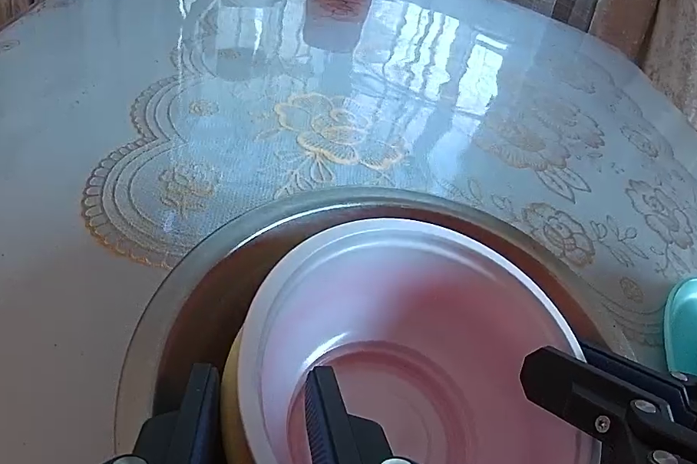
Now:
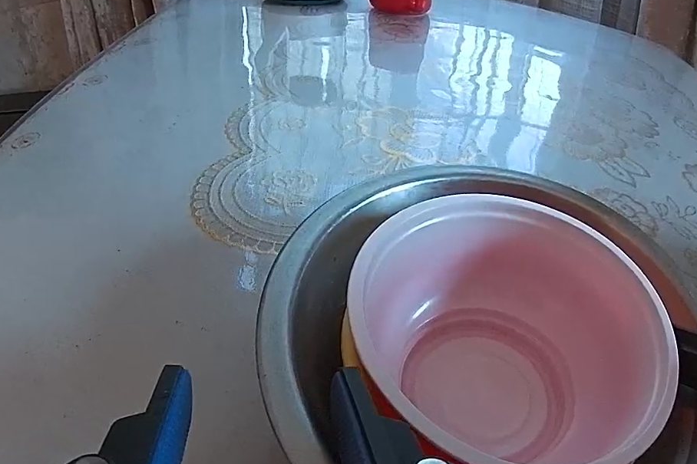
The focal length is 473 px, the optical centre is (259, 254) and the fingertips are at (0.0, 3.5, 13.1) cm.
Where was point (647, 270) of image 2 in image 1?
[567, 311]
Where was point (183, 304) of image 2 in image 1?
[63, 321]
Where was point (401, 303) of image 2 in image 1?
[301, 333]
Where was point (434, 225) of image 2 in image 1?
[348, 253]
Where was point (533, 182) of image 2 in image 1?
[455, 211]
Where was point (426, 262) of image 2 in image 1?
[334, 292]
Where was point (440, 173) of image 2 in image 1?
[357, 196]
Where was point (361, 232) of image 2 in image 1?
[266, 256]
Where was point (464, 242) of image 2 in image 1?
[376, 273]
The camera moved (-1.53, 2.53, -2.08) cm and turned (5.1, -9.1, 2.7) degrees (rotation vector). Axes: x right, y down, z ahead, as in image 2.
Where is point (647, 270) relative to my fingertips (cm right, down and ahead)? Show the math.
Match in image 1: (567, 311)
Lens distortion: too large to triangulate
Estimated depth ≈ 14.6 cm
Right of the camera ≈ 16.0 cm
Down from the camera ≈ 0.7 cm
From the fingertips = (right, down, depth) - fingertips = (16.0, 0.7, 14.6) - (0.0, 3.5, 13.1) = (16.0, -2.8, 1.5) cm
Would the fingertips close on that exact spot? no
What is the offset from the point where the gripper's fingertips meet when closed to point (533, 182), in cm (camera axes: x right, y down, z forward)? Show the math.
Match in image 1: (455, 211)
Lens distortion: too large to triangulate
Estimated depth ≈ 18.3 cm
Right of the camera ≈ 12.2 cm
Down from the camera ≈ -3.2 cm
From the fingertips = (right, down, depth) - fingertips = (12.2, -3.2, 18.3) - (0.0, 3.5, 13.1) = (12.2, -6.7, 5.2) cm
Would the fingertips close on that exact spot? no
